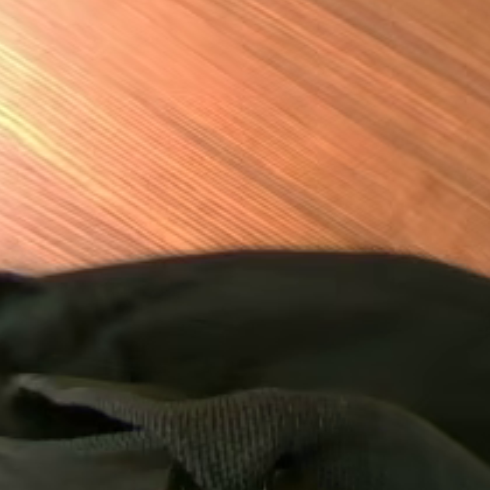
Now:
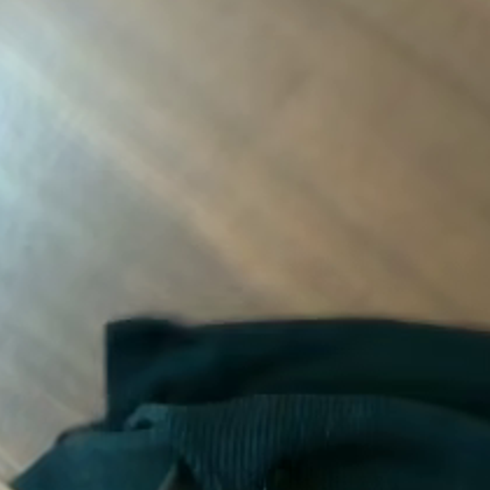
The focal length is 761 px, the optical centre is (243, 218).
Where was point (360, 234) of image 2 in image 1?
[205, 138]
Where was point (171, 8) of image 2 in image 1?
out of view
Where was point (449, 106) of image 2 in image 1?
out of view
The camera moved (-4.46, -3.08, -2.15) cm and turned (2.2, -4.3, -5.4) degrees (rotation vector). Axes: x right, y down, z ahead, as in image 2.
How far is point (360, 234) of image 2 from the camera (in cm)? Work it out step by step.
Same point in image 1: (205, 138)
Lens distortion: small
Corrected for the turn = (205, 138) rotated by (-2.2, 4.3, 5.4) degrees = (268, 167)
Parallax in x = 268 - 360 = -92 px
Pixels from centre = 268 - 243 = 25 px
Depth = (focal length * move right - pixels from centre * move ahead) / parallax = (761 * (-4.46) - 25 * (-2.15)) / (-92) = (-3394.06 - (-53.75)) / (-92) = -3340.31 / (-92) = 36.3 cm
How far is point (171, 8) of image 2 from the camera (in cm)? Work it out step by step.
Same point in image 1: out of view, so can't triangulate
Estimated depth ~ 37.4 cm
